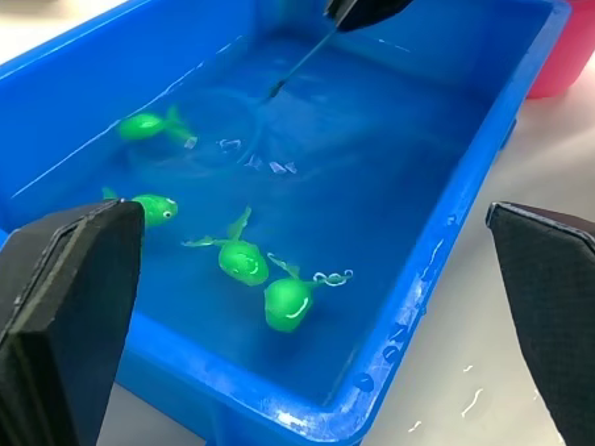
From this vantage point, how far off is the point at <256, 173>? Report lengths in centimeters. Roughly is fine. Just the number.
28
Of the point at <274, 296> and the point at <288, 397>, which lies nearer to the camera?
point at <288, 397>
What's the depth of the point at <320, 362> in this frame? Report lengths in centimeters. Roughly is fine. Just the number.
21
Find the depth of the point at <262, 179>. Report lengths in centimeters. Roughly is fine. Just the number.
28
